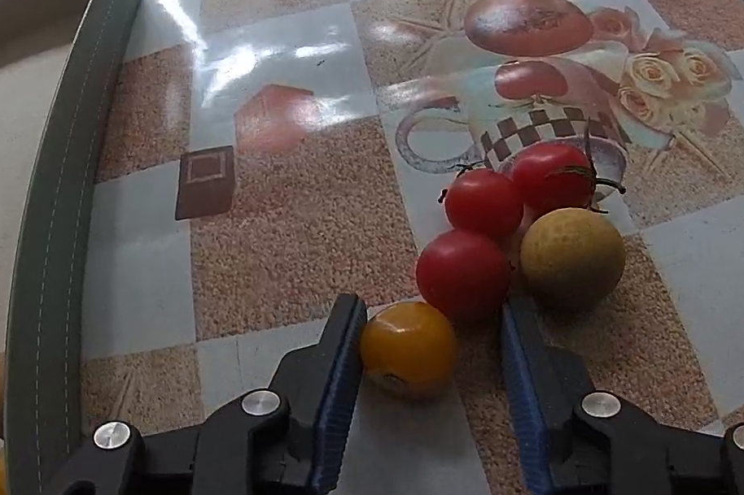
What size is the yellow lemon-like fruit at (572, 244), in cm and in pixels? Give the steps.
Actual size ≈ 2.5 cm
Edge pixels: (572, 208), (572, 309)
Size in pixels = 309 − 208 = 101 px
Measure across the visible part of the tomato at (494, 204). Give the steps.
Actual size ≈ 2.1 cm
Edge pixels: (446, 190), (522, 213)
Size in pixels = √((522 − 446)² + (213 − 190)²) = 79 px
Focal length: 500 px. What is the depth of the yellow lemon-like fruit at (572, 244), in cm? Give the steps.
Depth = focal length × actual size ÷ size in pixels = 500 × 2.5 ÷ 101 = 12.4 cm
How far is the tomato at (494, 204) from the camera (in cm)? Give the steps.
Depth = focal length × actual size ÷ size in pixels = 500 × 2.1 ÷ 79 = 13.3 cm
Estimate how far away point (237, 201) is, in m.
0.147
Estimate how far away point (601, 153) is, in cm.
15.8
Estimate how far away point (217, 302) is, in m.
0.128
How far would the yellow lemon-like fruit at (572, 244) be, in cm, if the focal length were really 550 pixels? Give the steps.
Depth = focal length × actual size ÷ size in pixels = 550 × 2.5 ÷ 101 = 13.6 cm
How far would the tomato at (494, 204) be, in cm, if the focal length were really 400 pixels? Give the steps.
Depth = focal length × actual size ÷ size in pixels = 400 × 2.1 ÷ 79 = 10.6 cm
